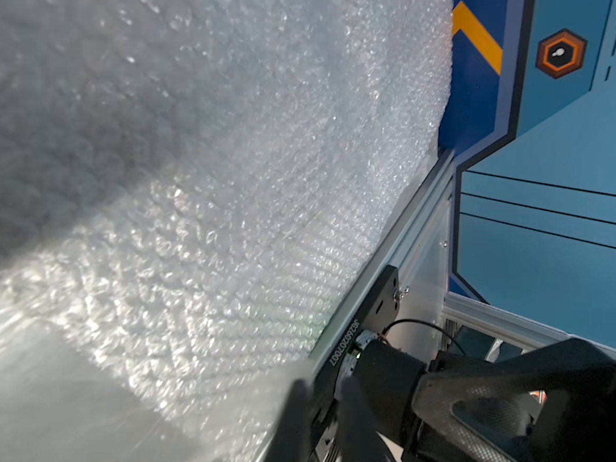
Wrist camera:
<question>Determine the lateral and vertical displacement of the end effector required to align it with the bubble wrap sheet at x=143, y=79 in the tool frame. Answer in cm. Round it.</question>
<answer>6 centimeters left and 7 centimeters up</answer>
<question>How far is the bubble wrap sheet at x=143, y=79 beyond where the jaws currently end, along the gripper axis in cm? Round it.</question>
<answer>6 centimeters</answer>
